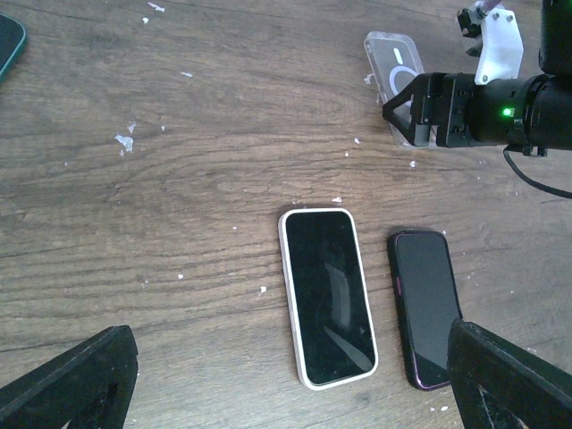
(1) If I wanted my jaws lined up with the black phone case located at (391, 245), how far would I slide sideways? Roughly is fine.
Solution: 0.10 meters to the right
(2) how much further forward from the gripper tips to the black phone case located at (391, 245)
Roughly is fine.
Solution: around 0.24 meters
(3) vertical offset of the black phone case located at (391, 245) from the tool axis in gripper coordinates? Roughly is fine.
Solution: 0.10 meters down
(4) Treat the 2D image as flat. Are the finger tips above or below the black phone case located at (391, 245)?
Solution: below
